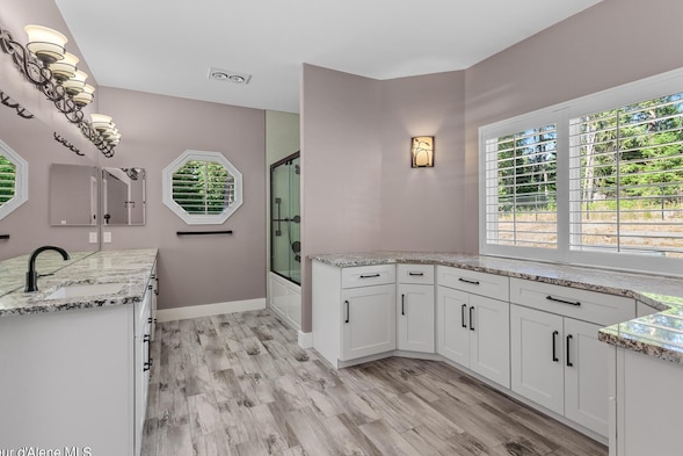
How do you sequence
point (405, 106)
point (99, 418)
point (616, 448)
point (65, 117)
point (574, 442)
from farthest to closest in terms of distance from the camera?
point (405, 106)
point (65, 117)
point (574, 442)
point (99, 418)
point (616, 448)

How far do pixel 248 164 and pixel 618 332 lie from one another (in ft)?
13.8

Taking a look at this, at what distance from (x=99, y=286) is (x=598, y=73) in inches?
137

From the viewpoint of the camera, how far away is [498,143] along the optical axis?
304 centimetres

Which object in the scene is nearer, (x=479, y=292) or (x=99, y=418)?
(x=99, y=418)

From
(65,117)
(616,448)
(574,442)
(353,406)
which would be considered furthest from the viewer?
(65,117)

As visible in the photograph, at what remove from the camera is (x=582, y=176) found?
7.93 feet

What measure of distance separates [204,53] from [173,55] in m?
0.28

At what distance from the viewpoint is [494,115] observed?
3072 mm

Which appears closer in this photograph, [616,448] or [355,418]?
[616,448]

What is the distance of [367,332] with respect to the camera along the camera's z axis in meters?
2.91

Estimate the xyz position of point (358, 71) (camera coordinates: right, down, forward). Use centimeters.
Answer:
(17, -153, 342)

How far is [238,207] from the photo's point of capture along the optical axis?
14.7 ft

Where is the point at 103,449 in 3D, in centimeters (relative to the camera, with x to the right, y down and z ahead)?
(-106, 99, 158)

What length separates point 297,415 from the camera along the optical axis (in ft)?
7.21

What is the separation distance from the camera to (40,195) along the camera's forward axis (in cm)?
206

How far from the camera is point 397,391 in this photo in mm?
2484

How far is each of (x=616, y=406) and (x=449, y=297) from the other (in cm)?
171

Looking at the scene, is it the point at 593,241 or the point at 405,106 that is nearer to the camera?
the point at 593,241

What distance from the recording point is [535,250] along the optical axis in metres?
2.75

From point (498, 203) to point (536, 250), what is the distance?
1.67 ft

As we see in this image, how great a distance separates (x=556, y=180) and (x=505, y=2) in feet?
4.24

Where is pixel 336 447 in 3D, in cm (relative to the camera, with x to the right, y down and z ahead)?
(-2, 119, 190)
